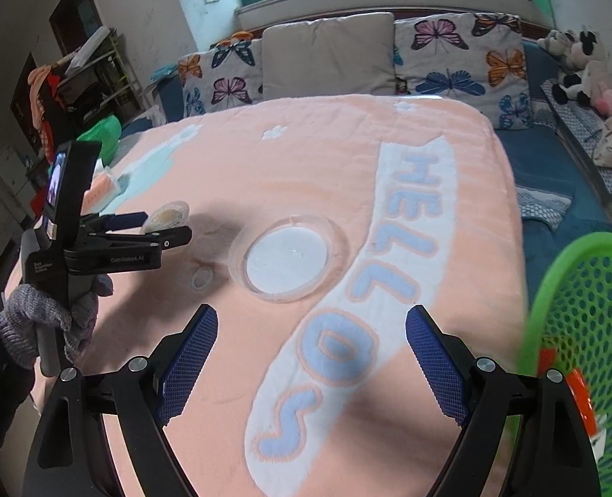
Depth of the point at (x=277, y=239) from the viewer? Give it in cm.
Around 26 cm.

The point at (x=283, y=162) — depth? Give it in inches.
It's roughly 13 in from the lens.

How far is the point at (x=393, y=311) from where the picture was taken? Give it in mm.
Roughly 188 mm from the viewpoint.

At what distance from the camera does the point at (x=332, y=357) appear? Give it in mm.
178 mm from the camera.

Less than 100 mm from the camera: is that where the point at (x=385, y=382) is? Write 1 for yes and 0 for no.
0

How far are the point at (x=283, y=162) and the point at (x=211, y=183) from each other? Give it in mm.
That's roughly 107 mm.

